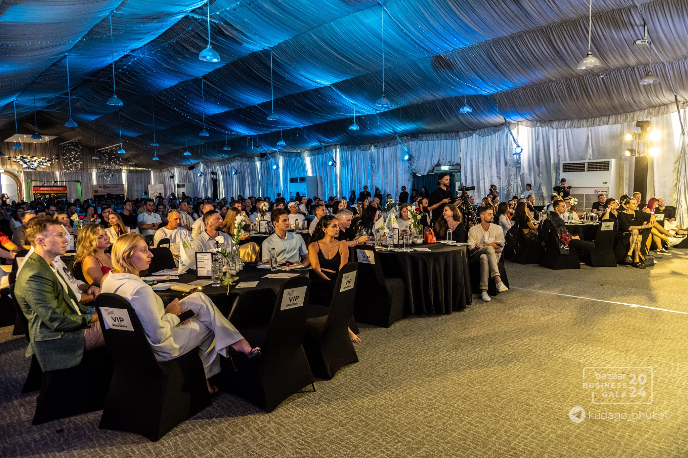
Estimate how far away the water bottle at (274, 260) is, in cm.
455.6
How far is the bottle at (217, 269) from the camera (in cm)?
395.4
